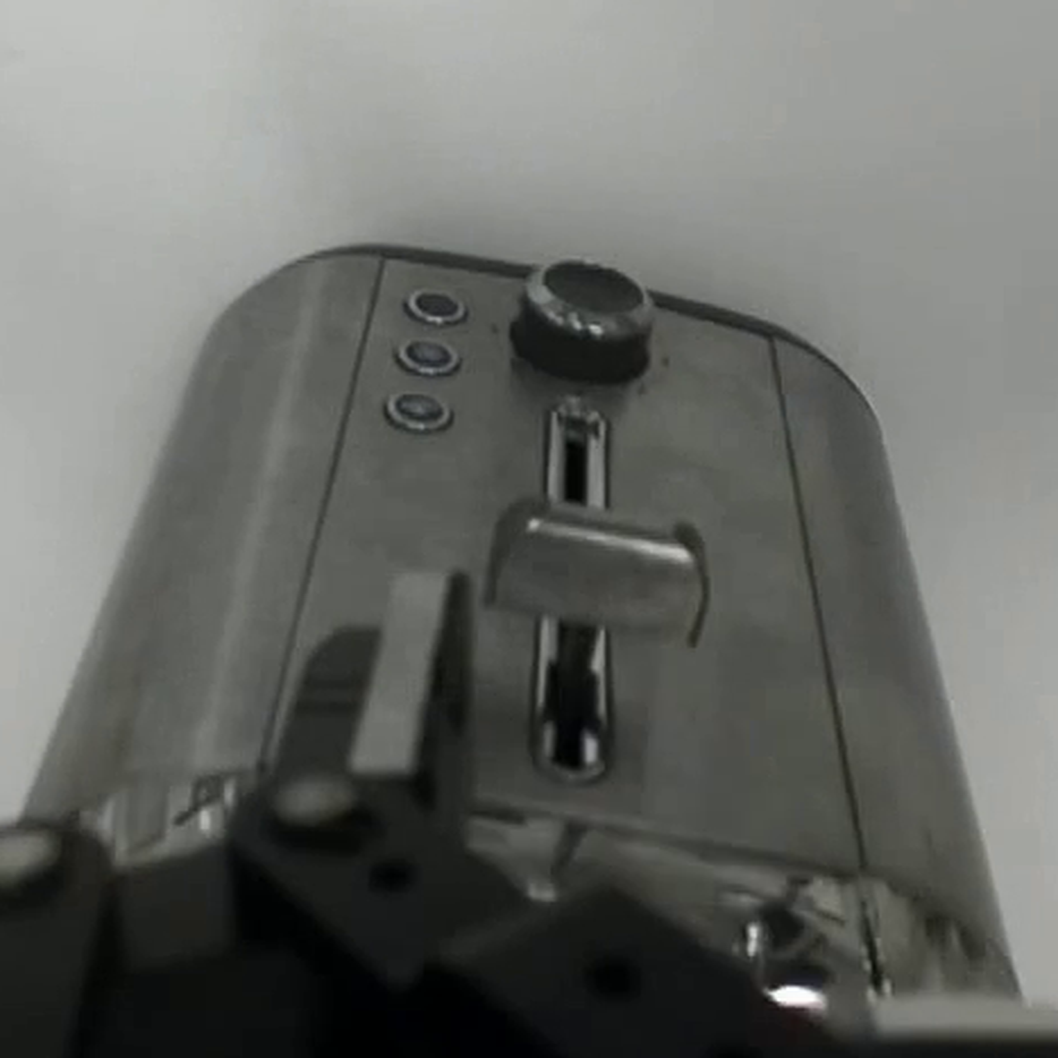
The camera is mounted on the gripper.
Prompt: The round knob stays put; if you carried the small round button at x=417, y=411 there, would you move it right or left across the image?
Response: right

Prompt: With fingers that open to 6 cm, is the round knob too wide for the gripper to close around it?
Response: No

